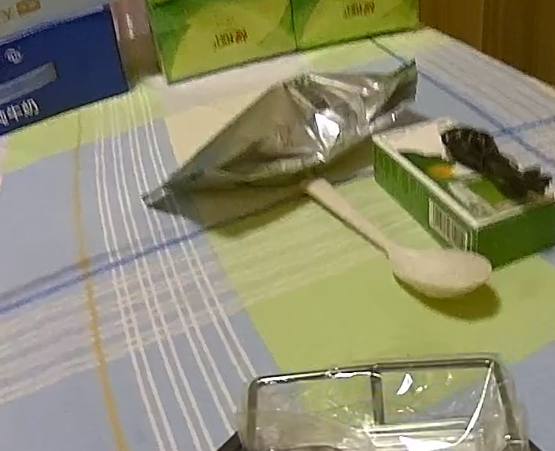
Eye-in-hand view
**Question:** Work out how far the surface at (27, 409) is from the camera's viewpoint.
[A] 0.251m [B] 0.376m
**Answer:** A

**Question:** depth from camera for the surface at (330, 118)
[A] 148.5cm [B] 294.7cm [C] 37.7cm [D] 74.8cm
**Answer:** C

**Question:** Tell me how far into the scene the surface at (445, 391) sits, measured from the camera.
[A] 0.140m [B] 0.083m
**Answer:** A

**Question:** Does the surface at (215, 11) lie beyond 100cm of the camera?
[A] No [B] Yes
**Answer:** A

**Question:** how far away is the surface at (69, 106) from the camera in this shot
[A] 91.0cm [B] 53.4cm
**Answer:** B

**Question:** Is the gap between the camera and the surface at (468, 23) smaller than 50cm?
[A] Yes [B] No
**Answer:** B

